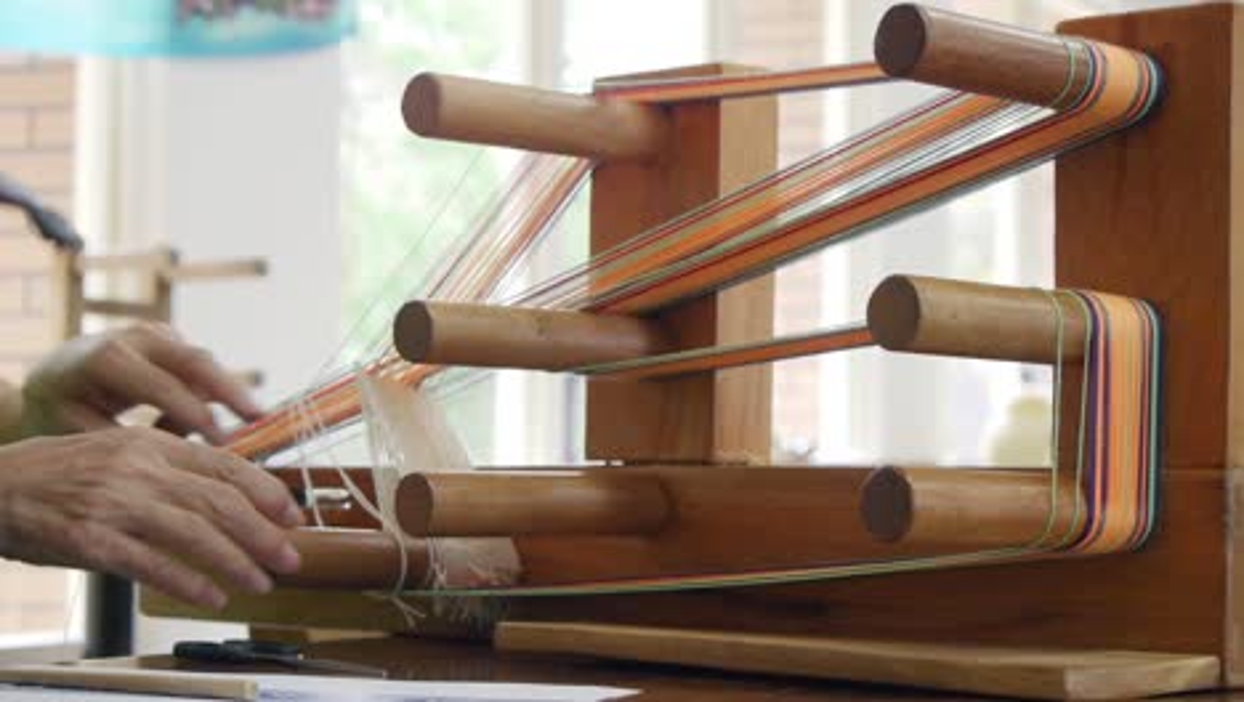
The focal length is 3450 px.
**Question:** Checking: how far is the horizontal wooden dowel at (519, 336) from my camera right now?
**Answer:** 1.71 meters

**Question:** I want to know how far the vertical wooden post at (703, 320) is from the camera.
**Answer:** 1.78 meters

**Question:** Quick one: depth of the wooden peg at (530, 503)?
**Answer:** 1.68 meters

